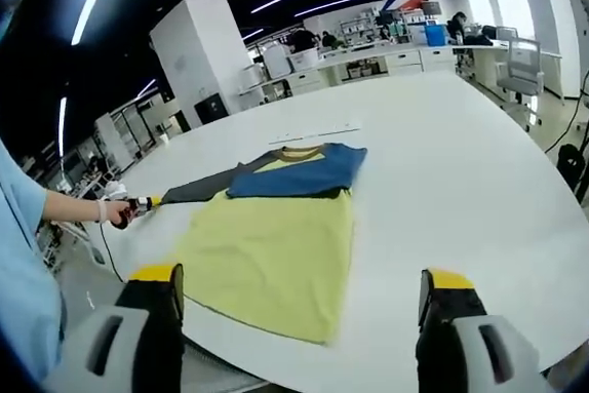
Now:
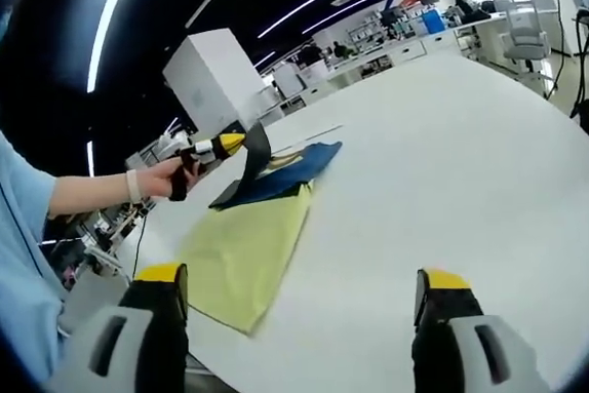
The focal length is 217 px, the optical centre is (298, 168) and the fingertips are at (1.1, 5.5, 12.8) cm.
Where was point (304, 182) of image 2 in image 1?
[343, 187]
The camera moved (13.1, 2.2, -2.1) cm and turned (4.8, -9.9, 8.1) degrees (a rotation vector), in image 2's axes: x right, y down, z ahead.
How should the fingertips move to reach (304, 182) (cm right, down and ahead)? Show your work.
Same point in image 1: (343, 187)
Lens distortion: small
Corrected for the turn = (343, 187) rotated by (-4.8, 9.9, -8.1) degrees = (388, 197)
Shift in x = 388 − 304 = 84 px
Pixels from centre = 388 − 298 = 90 px
Depth = (focal length × move right − pixels from centre × move ahead) / shift = (217 × 13.1 − 90 × (-2.1)) / 84 = (2842.7 − (-189)) / 84 = 3031.7 / 84 = 36.1 cm
Right of the camera ≈ 0.9 cm
Down from the camera ≈ 2.2 cm
Offset = (right, down, depth) − fingertips = (0.9, 2.2, 36.1) − (1.1, 5.5, 12.8) = (-0.2, -3.3, 23.3) cm
If I closed now, would that point be between the fingertips? no
